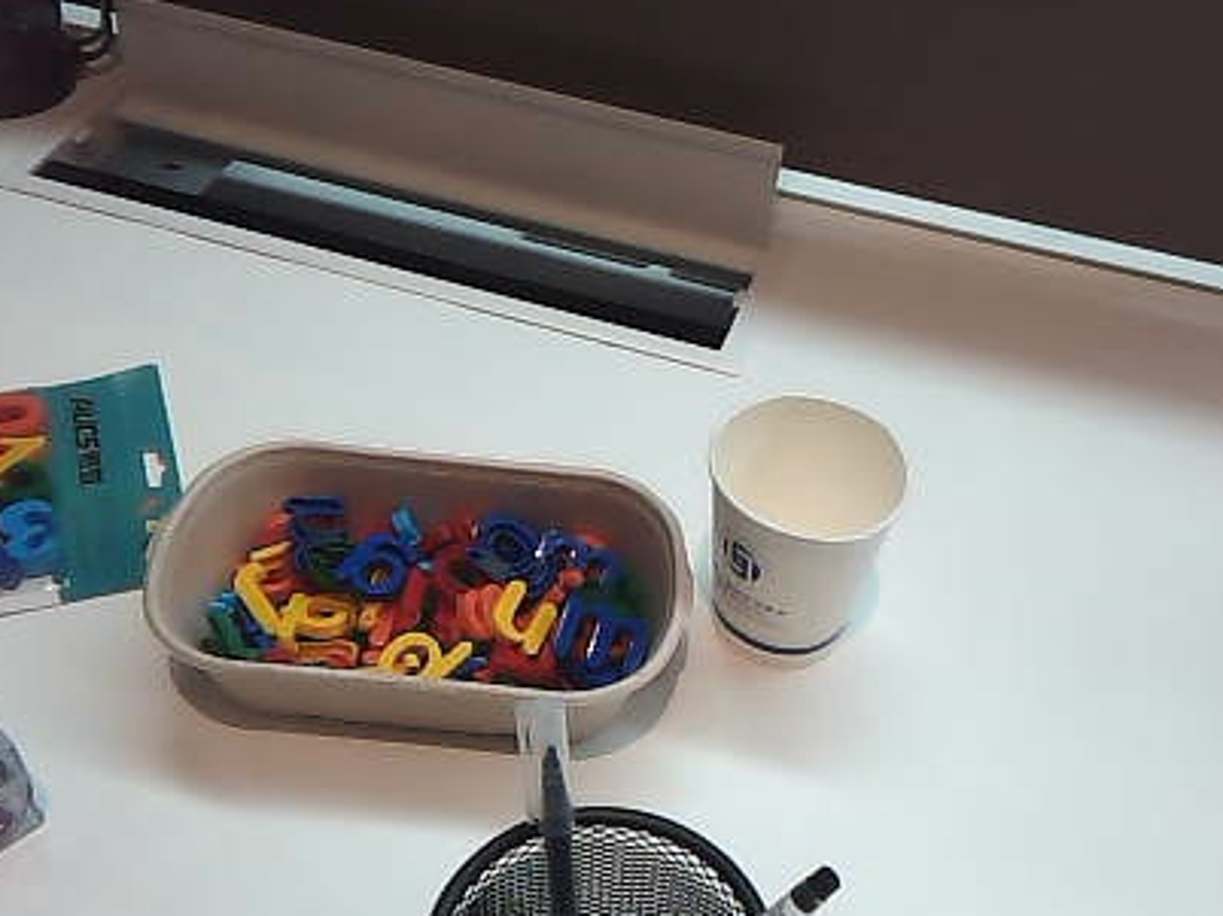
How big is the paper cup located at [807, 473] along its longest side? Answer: The longest visible dimension of the paper cup located at [807, 473] is 9.5 cm.
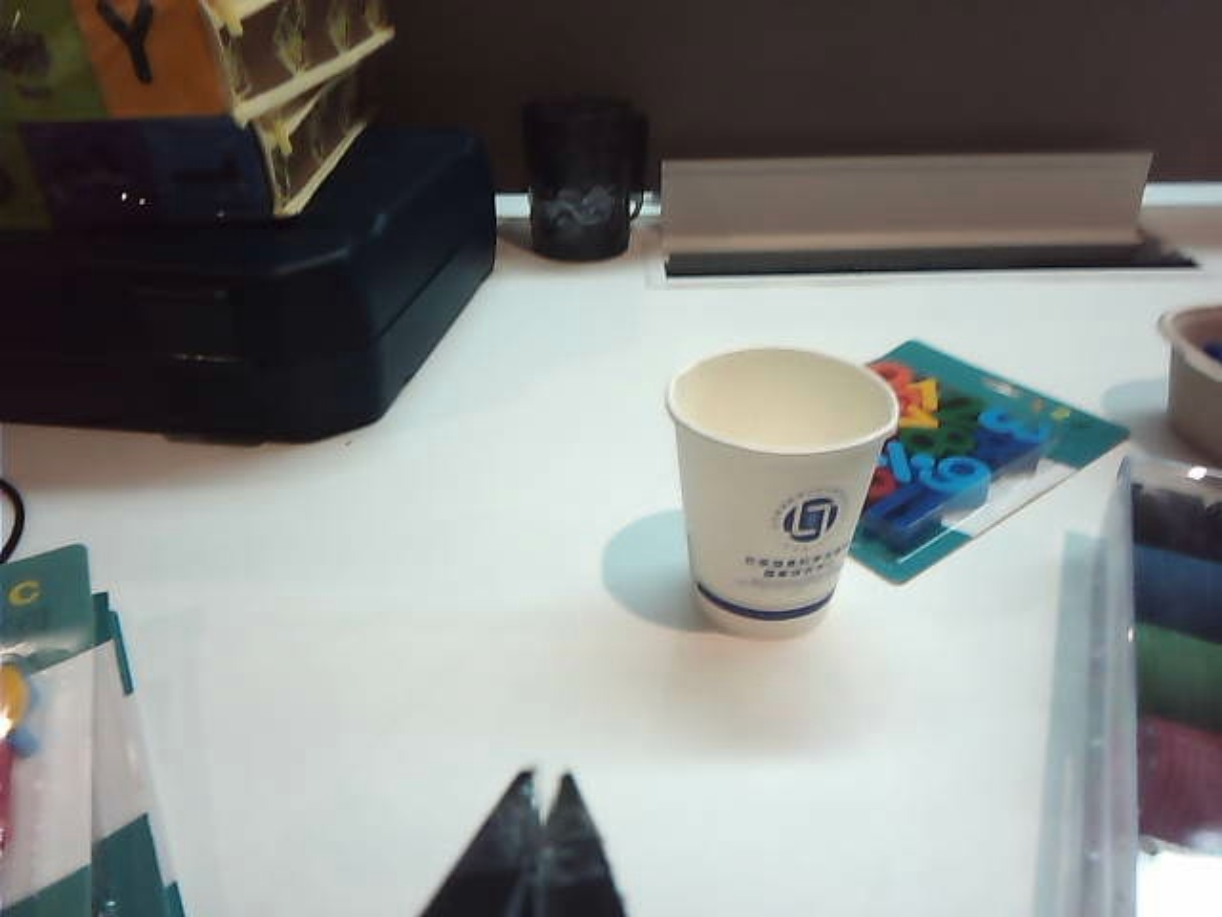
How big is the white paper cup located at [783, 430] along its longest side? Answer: The longest visible dimension of the white paper cup located at [783, 430] is 10.0 cm.
